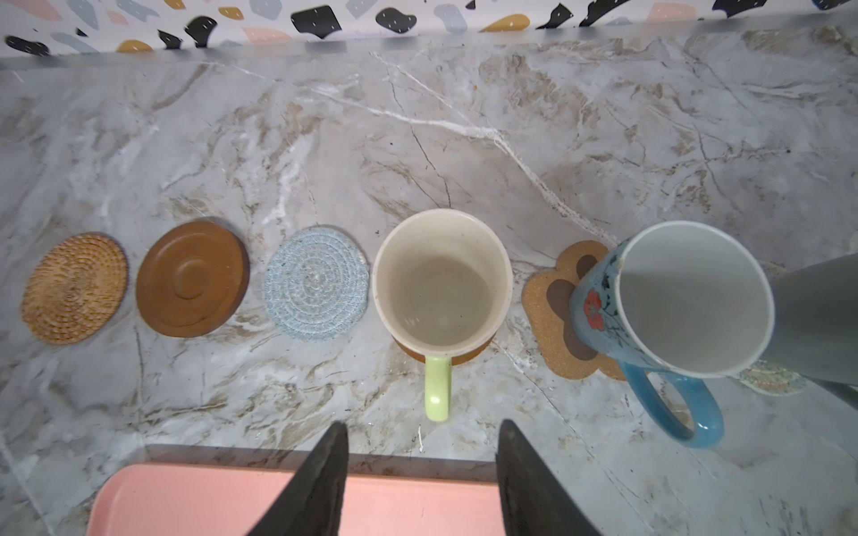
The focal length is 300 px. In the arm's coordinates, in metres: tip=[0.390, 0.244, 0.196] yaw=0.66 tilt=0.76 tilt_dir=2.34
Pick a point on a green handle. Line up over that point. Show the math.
Green handle: pixel (439, 367)
Spot straight below the gripper: (433, 402)
Gap right in the picture ≈ 0.003 m
Gap up in the picture ≈ 0.018 m
Picture right, in the arm's axes = (cos(yaw), sin(yaw)) = (cos(0.66), sin(0.66)) = (0.790, 0.613)
Picture up, in the arm's axes = (-sin(yaw), cos(yaw)) = (-0.613, 0.790)
Move = gap right * picture right + gap up * picture up = 0.003 * (0.790, 0.613) + 0.018 * (-0.613, 0.790) = (-0.009, 0.016) m
New position = tip + move = (0.390, 0.244) + (-0.009, 0.016) = (0.381, 0.260) m
Distance to move = sqrt((-0.009)^2 + 0.016^2) = 0.018 m
Lined up to begin with (within 0.02 m)? 0.018 < 0.02, so yes
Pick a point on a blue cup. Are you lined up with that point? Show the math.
Blue cup: pixel (707, 307)
Spot straight below the gripper: (433, 402)
Gap right in the picture ≈ 0.175 m
Gap up in the picture ≈ 0.051 m
Picture right, in the arm's axes = (cos(yaw), sin(yaw)) = (cos(0.66), sin(0.66)) = (0.790, 0.613)
Picture up, in the arm's axes = (-sin(yaw), cos(yaw)) = (-0.613, 0.790)
Move = gap right * picture right + gap up * picture up = 0.175 * (0.790, 0.613) + 0.051 * (-0.613, 0.790) = (0.107, 0.148) m
New position = tip + move = (0.390, 0.244) + (0.107, 0.148) = (0.497, 0.392) m
Distance to move = sqrt(0.107^2 + 0.148^2) = 0.183 m
Lined up (within 0.02 m)? 0.183 >= 0.02, so no
